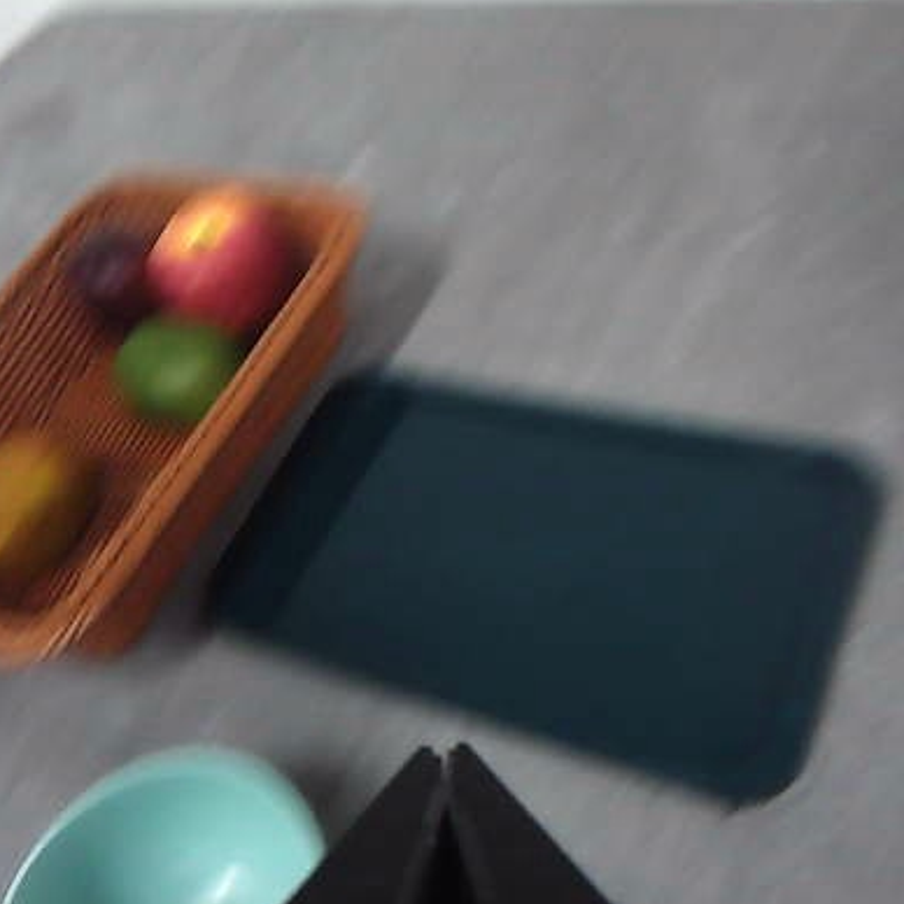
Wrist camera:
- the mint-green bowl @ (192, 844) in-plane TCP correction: left 0.095 meters; down 0.185 meters
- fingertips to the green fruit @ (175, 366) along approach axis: 0.394 meters
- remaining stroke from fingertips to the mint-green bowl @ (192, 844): 0.225 meters
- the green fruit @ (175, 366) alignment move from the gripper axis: left 0.127 meters; down 0.038 meters
